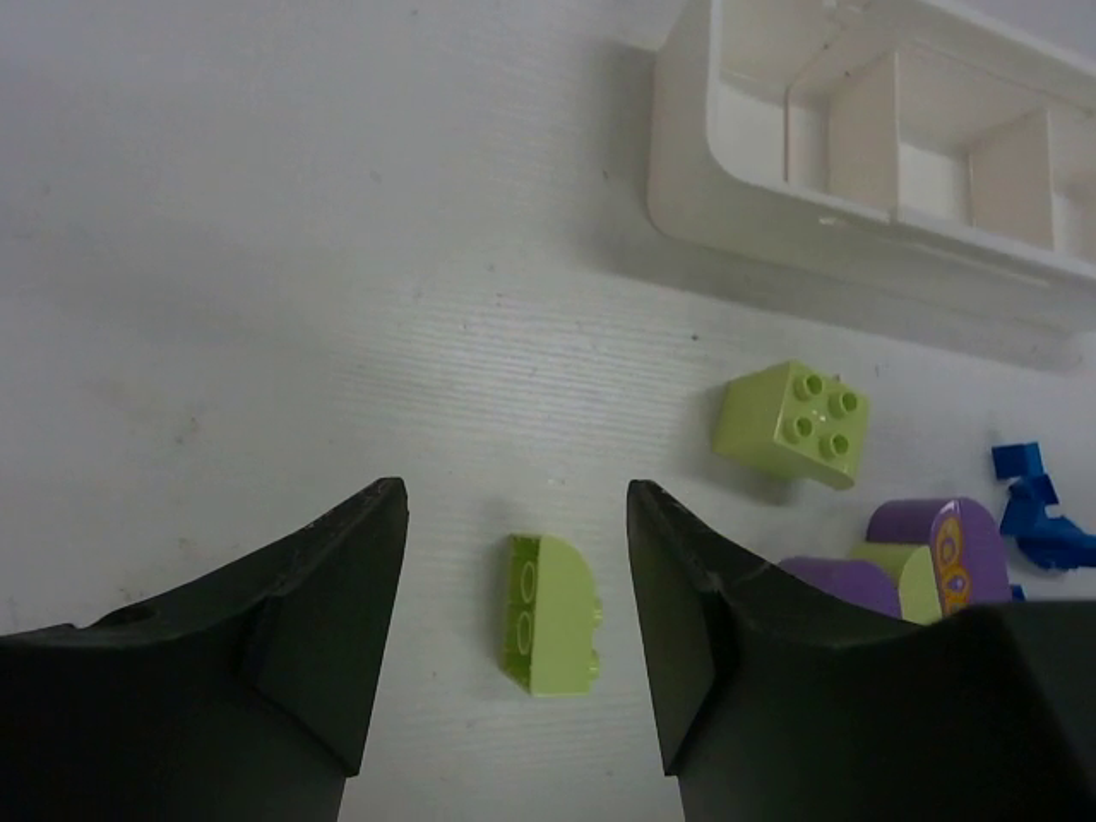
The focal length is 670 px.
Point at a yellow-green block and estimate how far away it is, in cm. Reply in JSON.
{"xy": [793, 423], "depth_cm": 22.5}
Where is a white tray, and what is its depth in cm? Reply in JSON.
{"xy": [937, 136], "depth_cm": 31.4}
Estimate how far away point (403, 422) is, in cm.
22.4
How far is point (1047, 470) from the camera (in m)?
0.32
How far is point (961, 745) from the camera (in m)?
0.04
